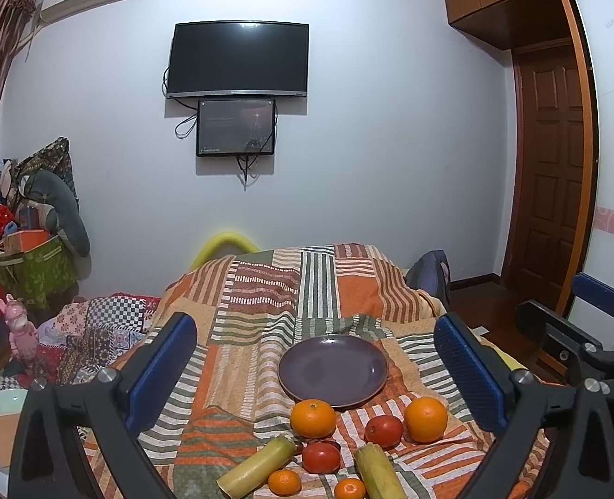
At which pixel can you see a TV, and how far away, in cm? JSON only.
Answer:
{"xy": [238, 58], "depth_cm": 117.6}

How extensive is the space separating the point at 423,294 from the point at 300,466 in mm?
616

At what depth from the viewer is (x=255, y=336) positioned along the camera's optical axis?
1.902ft

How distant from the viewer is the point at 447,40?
4.709ft

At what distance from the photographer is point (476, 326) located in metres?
1.580

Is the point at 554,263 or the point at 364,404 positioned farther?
the point at 554,263

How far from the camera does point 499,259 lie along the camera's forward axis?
206.7cm

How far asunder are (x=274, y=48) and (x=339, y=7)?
0.545 meters

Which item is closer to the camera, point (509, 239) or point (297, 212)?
point (297, 212)

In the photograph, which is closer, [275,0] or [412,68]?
[275,0]

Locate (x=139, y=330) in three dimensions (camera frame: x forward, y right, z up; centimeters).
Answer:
(79.5, -54.9, -27.2)

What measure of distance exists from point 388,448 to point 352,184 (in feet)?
4.743

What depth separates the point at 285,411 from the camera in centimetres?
38.3

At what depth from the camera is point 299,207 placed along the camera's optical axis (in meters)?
1.558

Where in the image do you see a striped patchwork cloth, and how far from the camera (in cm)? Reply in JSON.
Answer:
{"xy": [264, 295], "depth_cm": 69.0}

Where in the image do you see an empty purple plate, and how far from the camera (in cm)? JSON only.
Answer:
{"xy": [332, 370], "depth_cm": 47.9}

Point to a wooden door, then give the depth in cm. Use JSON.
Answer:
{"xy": [547, 184], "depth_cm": 150.7}

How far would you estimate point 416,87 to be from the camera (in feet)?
4.913

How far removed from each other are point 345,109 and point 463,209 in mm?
1127

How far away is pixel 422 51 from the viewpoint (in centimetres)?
142.9

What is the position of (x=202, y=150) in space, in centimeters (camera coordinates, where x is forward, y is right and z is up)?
(127.3, -51.7, 47.9)
